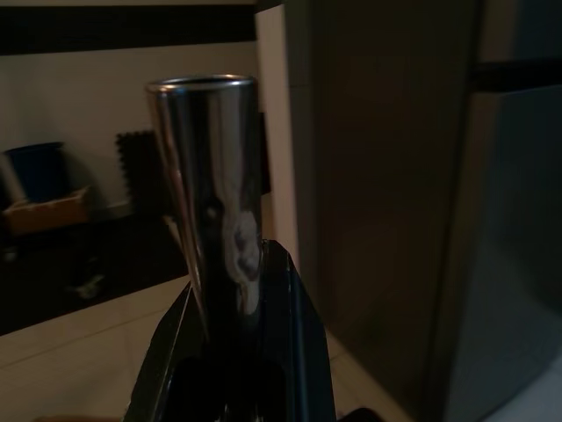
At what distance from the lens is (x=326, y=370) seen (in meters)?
0.067

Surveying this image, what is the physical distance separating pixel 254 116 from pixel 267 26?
0.963 m

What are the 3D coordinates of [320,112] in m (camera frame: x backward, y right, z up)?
(-0.942, 0.104, 0.249)

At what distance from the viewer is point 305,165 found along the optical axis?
1.020 metres

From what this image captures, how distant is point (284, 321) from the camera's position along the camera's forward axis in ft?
0.235

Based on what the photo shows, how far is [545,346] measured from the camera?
873mm

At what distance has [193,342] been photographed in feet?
0.226

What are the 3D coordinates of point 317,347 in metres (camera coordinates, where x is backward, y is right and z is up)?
(-0.069, 0.007, -0.028)

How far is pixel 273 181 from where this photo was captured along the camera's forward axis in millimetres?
1135

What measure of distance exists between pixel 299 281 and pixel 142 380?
0.122 ft

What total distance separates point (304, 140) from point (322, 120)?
0.079 m

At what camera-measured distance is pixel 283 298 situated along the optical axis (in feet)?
0.249

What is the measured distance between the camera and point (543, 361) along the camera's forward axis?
907 millimetres

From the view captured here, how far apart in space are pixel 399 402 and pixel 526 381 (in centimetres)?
32.6

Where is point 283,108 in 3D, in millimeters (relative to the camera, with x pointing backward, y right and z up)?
(-959, 6, 263)

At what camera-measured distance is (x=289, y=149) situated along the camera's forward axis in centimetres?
99.0
